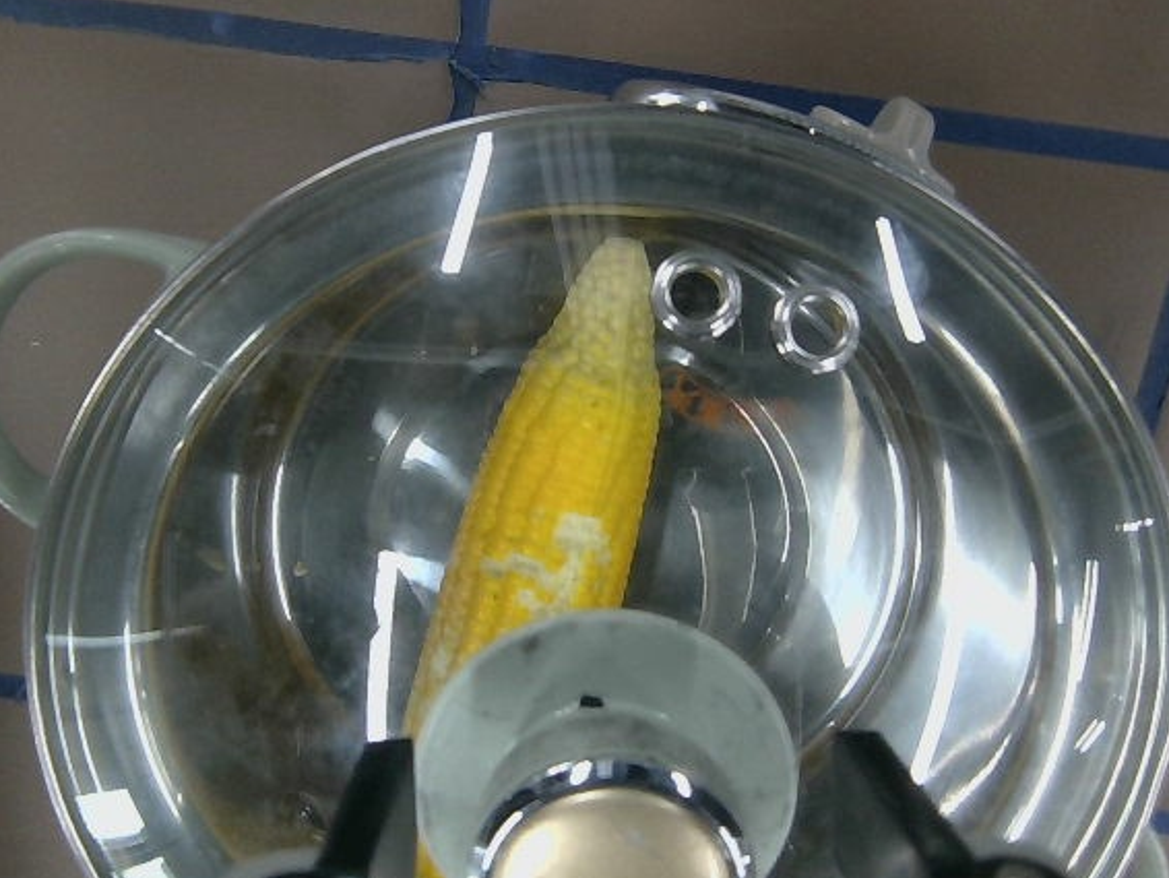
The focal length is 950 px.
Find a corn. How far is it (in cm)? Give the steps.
Position in the image: (552, 517)
Endpoints: (478, 474), (638, 521)
Apparent size = √((638 - 478)² + (521 - 474)²) = 167 px
Physical size ≈ 4.4 cm
Depth = focal length · physical size / apparent size = 950 · 4.4 / 167 = 25.0 cm
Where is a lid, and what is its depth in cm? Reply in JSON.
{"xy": [909, 511], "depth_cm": 25.4}
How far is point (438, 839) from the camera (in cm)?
16.4
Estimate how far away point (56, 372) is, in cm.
33.4
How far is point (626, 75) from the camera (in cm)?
30.3
